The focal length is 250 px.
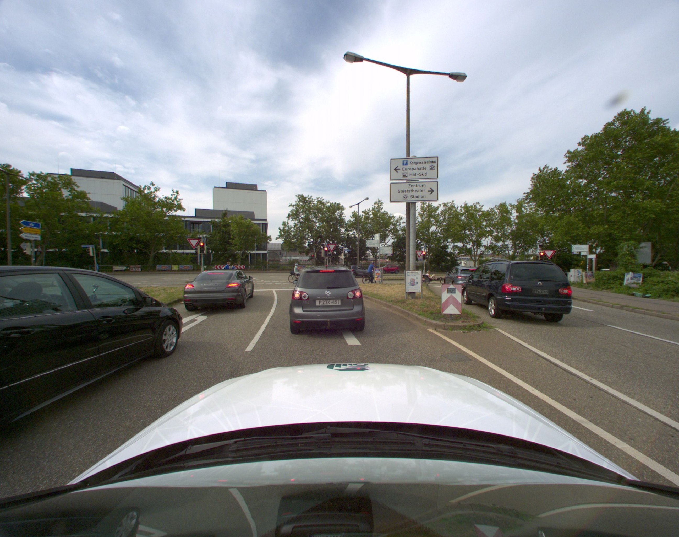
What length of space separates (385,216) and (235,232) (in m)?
25.1

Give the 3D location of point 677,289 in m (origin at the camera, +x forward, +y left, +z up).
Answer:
(12.44, -16.32, -1.07)

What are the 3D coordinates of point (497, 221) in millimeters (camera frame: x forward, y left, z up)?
(52600, -31754, 9254)

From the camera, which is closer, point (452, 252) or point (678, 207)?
point (678, 207)

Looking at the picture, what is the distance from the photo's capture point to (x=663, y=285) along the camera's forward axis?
1328 centimetres

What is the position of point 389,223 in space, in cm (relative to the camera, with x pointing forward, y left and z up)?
(4510, -798, 763)

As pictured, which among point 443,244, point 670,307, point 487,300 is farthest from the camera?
point 443,244

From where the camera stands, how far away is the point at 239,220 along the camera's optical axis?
3884 centimetres

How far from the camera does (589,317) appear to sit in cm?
815

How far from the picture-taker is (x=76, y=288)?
116 inches

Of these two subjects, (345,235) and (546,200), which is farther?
(345,235)

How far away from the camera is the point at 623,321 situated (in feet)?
24.9

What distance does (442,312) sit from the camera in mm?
6544

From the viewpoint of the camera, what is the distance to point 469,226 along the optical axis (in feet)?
181

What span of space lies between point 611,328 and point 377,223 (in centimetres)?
3876

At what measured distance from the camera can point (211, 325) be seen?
22.1 ft

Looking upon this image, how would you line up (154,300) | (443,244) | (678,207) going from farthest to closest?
1. (443,244)
2. (678,207)
3. (154,300)

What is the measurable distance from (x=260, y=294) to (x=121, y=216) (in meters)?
32.7

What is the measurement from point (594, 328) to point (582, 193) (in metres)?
37.3

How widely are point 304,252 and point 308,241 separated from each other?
4.14 meters

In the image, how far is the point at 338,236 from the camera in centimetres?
4305

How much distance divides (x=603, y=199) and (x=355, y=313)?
142ft

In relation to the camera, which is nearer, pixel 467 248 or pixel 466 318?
pixel 466 318
